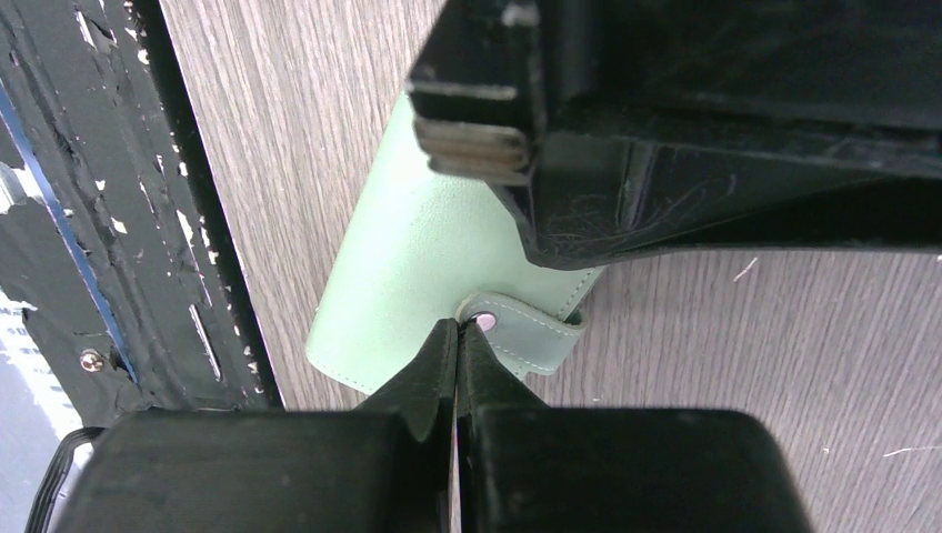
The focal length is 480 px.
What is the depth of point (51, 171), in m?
0.174
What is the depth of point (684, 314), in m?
0.159
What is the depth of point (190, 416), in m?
0.034
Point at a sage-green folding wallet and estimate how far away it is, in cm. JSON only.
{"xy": [430, 265], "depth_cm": 14.1}
